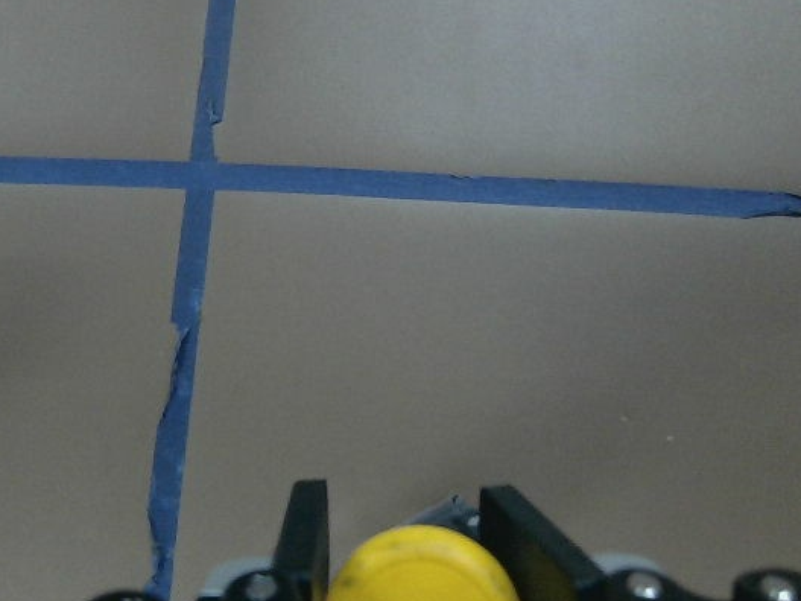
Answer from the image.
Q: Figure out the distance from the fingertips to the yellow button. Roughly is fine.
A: 3 cm
